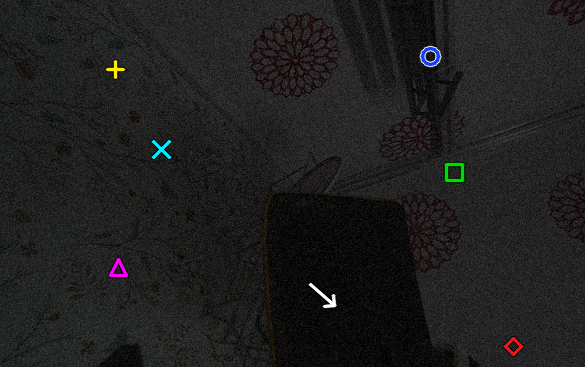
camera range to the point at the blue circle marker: 41.9 centimeters.
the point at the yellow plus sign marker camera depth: 36.1 centimeters.
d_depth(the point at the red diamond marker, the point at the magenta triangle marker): 33.3 centimeters.
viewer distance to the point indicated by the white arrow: 25.0 centimeters.
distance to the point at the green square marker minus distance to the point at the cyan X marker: 42.5 centimeters.
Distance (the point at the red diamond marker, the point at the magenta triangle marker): 76.7 centimeters.
